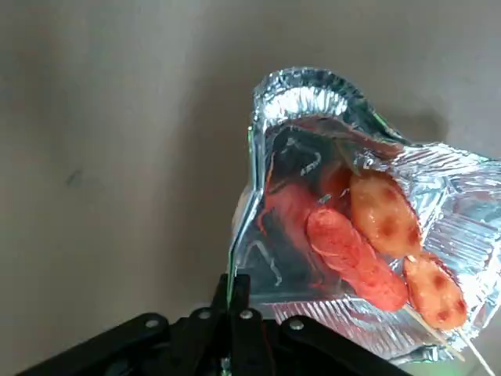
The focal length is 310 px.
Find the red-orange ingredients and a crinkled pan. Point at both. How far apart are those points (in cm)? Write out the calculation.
Red-orange ingredients: at (355, 247), depth ≈ 16.3 cm
Crinkled pan: at (309, 110), depth ≈ 14.8 cm
Difference across the image ≈ 7.5 cm
Depth difference = 16.3 - 14.8 = 1.5 cm
Distance = √(difference across the image² + depth difference²) = √(7.5² + 1.5²) = 7.6 cm
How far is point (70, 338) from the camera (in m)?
0.299
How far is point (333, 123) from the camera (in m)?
0.152
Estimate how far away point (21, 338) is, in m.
0.294
